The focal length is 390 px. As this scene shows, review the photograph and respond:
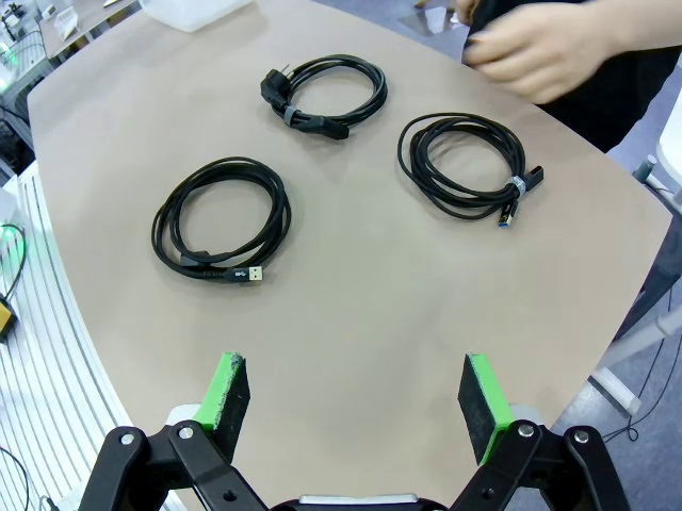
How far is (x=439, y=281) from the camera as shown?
34.6cm

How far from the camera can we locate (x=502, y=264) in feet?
1.14

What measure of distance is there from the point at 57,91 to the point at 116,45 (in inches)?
6.90

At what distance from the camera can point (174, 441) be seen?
0.275 feet

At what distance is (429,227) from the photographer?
373mm

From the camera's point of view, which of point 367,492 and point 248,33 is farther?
point 248,33

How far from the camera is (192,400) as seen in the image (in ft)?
1.05

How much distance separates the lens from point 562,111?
0.49m

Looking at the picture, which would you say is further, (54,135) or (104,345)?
(54,135)

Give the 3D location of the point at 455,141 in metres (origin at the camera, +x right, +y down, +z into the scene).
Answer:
(0.132, -0.144, 0.419)

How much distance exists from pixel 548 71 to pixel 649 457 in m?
1.36

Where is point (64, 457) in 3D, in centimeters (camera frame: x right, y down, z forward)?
(-43.5, 30.1, 43.6)

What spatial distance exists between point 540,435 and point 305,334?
26.9 cm

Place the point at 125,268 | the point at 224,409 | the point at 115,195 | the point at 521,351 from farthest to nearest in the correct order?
the point at 115,195, the point at 125,268, the point at 521,351, the point at 224,409

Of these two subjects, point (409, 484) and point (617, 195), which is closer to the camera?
point (409, 484)

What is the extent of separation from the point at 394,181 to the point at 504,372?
22.3cm

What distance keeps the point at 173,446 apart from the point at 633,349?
1118mm

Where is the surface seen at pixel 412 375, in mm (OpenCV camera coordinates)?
(60, 93, 312)

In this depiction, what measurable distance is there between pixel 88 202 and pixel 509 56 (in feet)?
1.77

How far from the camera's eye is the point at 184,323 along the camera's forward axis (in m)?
0.36

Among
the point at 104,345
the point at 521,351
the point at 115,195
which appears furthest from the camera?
the point at 115,195

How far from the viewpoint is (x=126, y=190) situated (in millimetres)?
451

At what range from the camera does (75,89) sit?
0.62 meters
